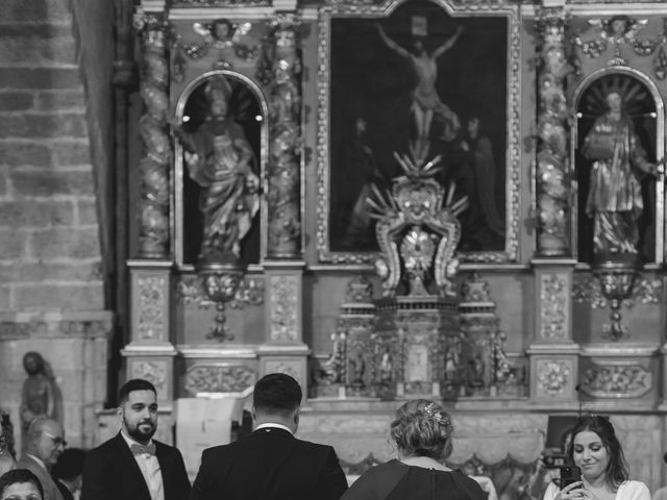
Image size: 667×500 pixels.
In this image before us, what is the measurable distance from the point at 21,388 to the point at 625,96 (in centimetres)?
709

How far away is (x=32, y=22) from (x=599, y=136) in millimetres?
5963

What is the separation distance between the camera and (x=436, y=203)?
17.8 metres

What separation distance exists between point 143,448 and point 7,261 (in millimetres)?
9600

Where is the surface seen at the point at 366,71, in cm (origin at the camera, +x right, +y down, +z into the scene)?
(35, -190, 1836)

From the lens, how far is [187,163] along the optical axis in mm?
18297

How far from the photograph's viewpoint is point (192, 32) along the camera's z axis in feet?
60.6

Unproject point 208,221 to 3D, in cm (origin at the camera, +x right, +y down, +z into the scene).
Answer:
(-132, -30, 1823)

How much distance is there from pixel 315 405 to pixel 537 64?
427 cm

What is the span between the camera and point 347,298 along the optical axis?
18.2m

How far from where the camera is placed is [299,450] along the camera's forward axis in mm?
7605

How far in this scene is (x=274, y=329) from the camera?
17969 mm

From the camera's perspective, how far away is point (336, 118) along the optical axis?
60.2 ft

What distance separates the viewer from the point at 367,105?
1834 cm

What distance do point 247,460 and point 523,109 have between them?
1123 cm

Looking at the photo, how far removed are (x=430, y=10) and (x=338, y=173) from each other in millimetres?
2003

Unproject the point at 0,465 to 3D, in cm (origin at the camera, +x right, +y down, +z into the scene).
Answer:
(-180, 116, 930)

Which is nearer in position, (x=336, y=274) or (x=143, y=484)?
(x=143, y=484)

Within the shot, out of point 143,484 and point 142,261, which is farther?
point 142,261

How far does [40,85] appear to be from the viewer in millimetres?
17609

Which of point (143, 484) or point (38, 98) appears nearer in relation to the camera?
point (143, 484)
